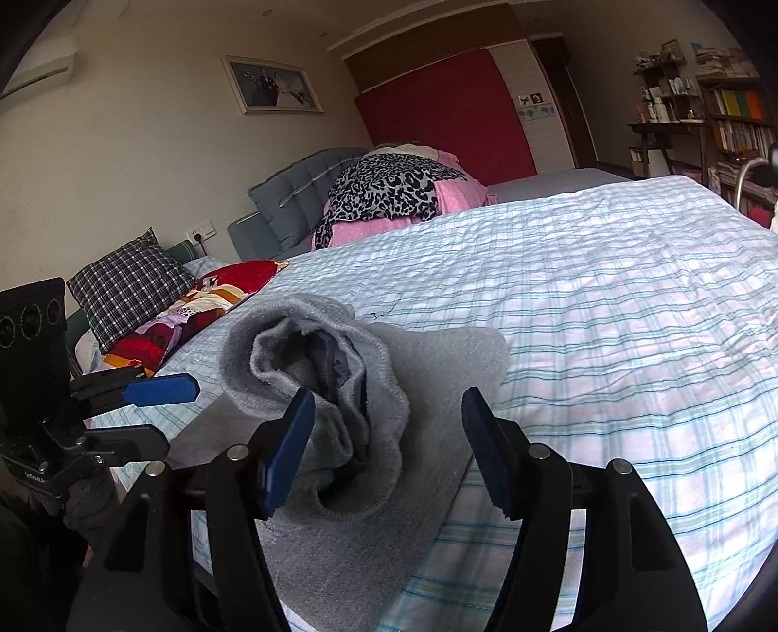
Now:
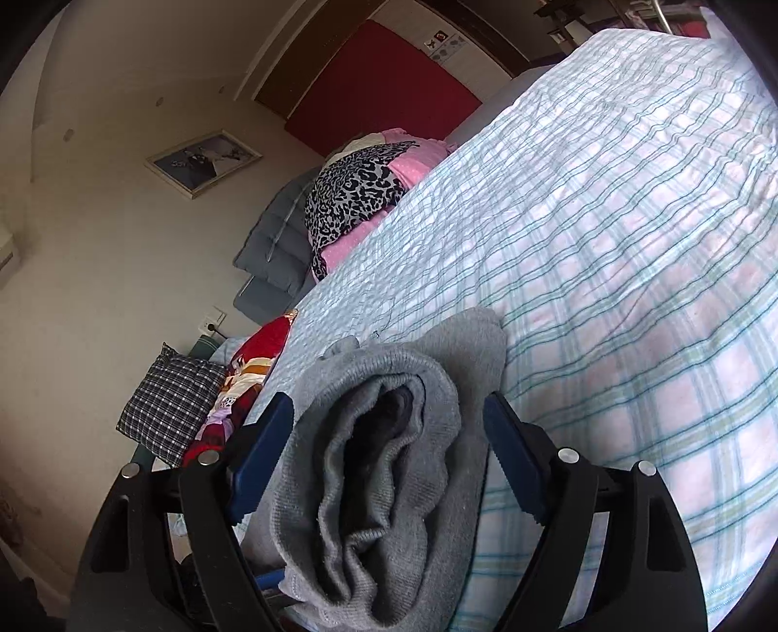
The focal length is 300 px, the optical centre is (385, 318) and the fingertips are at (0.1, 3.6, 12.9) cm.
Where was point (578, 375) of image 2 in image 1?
[565, 408]
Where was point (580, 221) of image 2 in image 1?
[595, 308]
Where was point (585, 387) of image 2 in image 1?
[570, 416]
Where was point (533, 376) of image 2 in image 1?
[527, 397]
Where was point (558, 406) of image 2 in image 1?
[546, 423]
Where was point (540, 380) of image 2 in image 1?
[533, 402]
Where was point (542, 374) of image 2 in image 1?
[535, 399]
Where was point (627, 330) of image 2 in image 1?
[609, 393]
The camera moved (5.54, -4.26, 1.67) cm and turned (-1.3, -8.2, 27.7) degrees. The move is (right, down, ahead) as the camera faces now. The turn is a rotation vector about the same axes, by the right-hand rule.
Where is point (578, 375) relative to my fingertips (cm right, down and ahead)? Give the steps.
Same point in image 1: (565, 408)
Lens distortion: too large to triangulate
Estimated depth ≈ 13.5 cm
Right of the camera ≈ 10.4 cm
Down from the camera ≈ 3.0 cm
From the fingertips = (right, down, depth) - fingertips = (10.4, 3.0, 13.5) - (0.1, 3.6, 12.9) = (10.3, -0.6, 0.6) cm
Between the fingers? no
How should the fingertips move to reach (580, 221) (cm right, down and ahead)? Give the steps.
Same point in image 1: (595, 308)
Lens distortion: too large to triangulate
Estimated depth ≈ 20.6 cm
Right of the camera ≈ 16.6 cm
Down from the camera ≈ -8.2 cm
From the fingertips = (right, down, depth) - fingertips = (16.6, -8.2, 20.6) - (0.1, 3.6, 12.9) = (16.5, -11.8, 7.7) cm
Between the fingers? no
